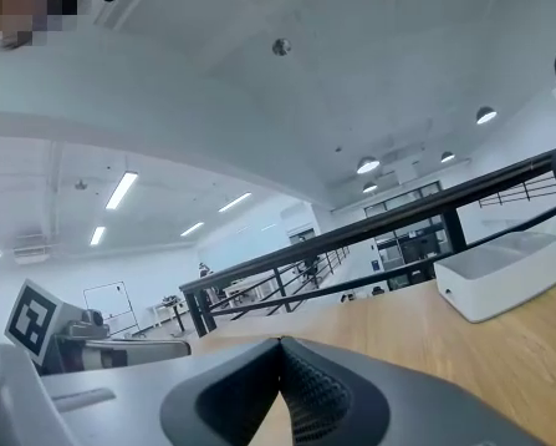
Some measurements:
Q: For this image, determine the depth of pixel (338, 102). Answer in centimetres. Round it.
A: 335 cm.
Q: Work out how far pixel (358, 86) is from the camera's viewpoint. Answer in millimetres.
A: 3025 mm.
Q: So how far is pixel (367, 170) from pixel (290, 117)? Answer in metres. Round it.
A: 1.96 m.
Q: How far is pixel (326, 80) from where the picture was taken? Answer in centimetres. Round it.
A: 282 cm.
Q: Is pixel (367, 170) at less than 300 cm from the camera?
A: No.
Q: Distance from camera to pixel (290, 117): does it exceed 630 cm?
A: No.
